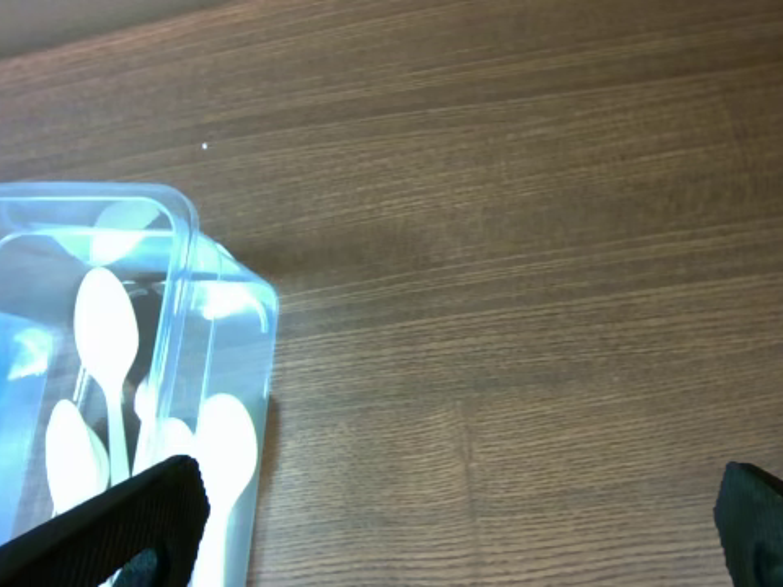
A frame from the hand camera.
Query: The gripper tips — how far from the container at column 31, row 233?
Result: about 0.256 m
